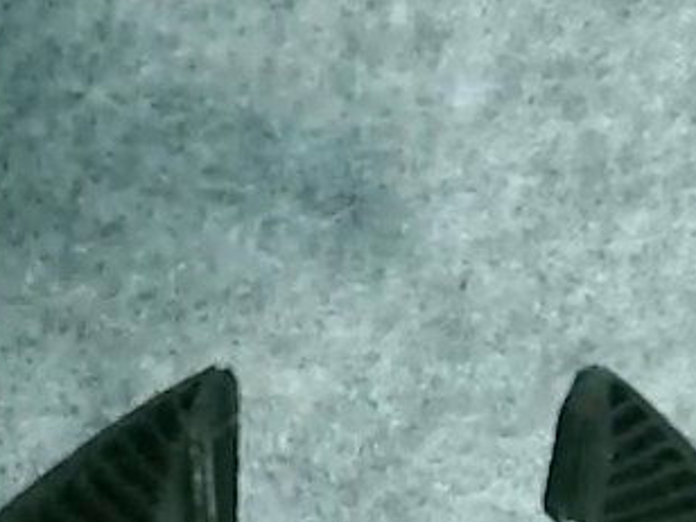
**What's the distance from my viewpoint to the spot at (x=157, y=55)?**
About 0.146 meters.

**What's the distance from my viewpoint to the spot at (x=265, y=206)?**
About 0.151 meters.

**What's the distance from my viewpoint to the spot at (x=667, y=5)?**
About 0.148 meters.

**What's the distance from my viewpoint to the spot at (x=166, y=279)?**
About 0.153 meters.

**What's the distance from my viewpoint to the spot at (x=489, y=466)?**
About 0.162 meters.

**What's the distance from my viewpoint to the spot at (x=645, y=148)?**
About 0.152 meters.

